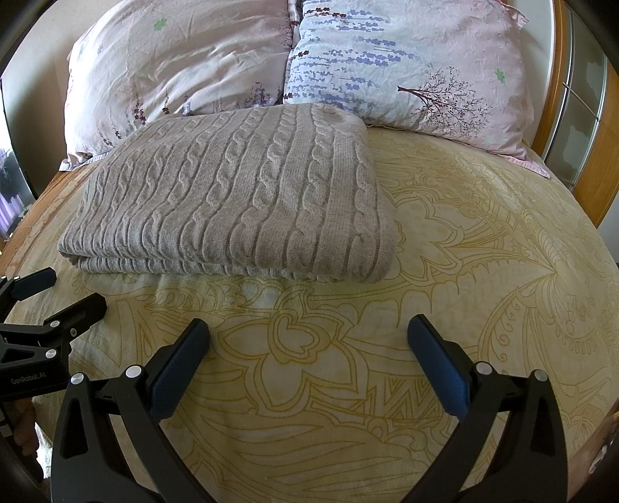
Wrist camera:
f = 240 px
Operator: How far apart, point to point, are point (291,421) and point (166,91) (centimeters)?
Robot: Looks like 41.7 cm.
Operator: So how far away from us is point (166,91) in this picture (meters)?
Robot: Depth: 0.252 m.
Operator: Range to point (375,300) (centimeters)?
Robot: Looks like 12.3 cm.
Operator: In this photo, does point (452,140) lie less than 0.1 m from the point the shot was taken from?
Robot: no
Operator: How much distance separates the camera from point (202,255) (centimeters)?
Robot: Around 10.6 cm.
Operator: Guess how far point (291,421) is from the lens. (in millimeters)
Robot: The camera is 83 mm from point (291,421).
